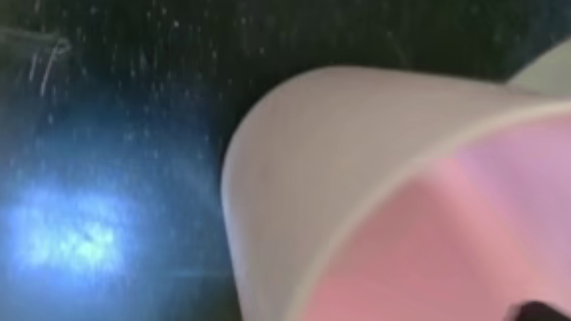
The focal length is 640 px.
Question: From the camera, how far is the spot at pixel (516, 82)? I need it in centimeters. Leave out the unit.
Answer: 18.5

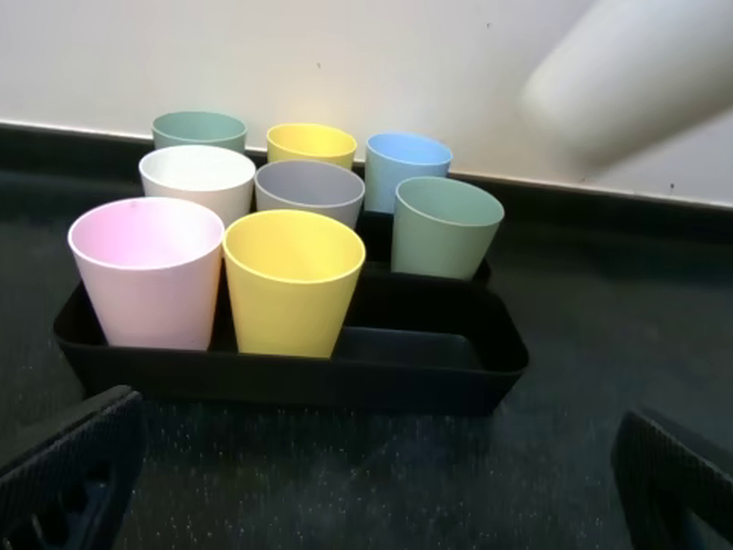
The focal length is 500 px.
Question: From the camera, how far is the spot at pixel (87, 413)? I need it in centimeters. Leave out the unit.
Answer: 8.7

